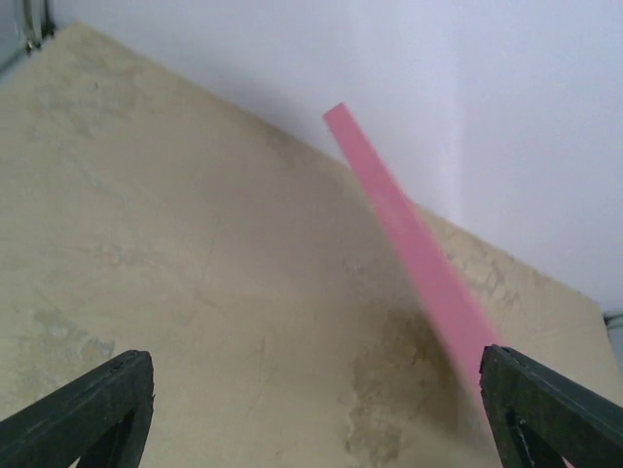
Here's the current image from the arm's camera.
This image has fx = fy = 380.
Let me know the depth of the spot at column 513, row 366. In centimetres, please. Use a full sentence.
Judging by eye, the spot at column 513, row 366 is 8.0 centimeters from the camera.
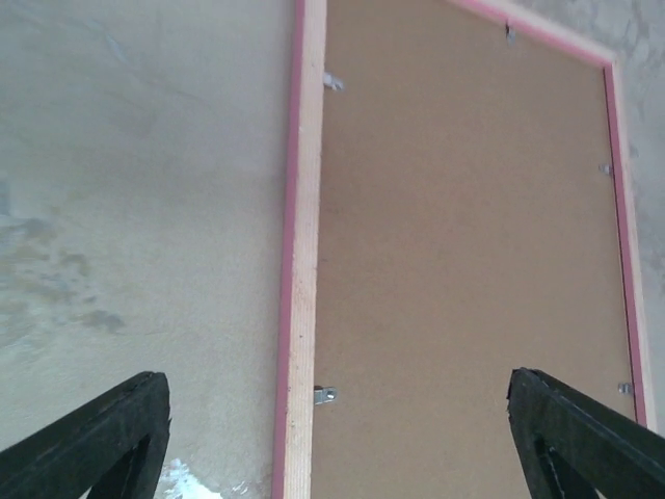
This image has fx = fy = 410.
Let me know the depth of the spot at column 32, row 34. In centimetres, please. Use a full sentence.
Judging by eye, the spot at column 32, row 34 is 20.4 centimeters from the camera.
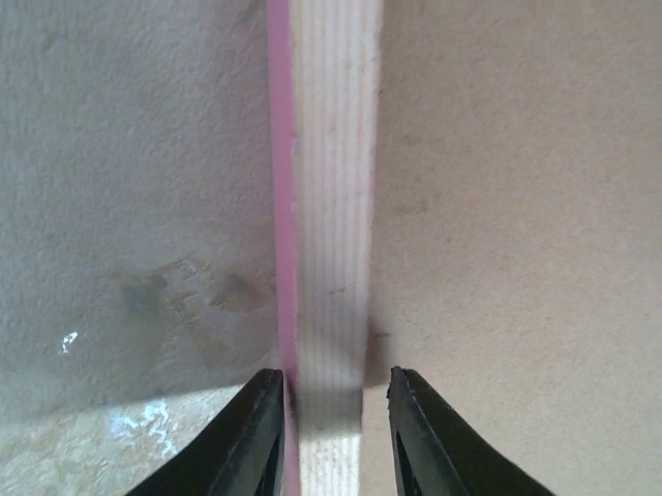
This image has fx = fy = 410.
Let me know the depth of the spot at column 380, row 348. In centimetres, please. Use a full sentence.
Judging by eye, the spot at column 380, row 348 is 10.1 centimeters from the camera.
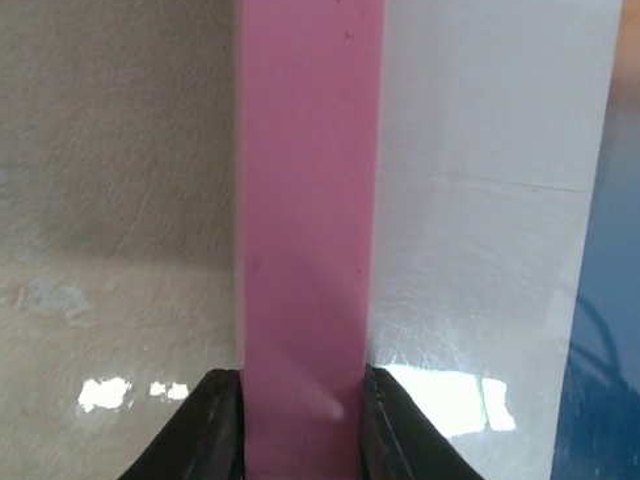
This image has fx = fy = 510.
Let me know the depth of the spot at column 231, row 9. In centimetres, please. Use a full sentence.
Judging by eye, the spot at column 231, row 9 is 10.9 centimeters from the camera.
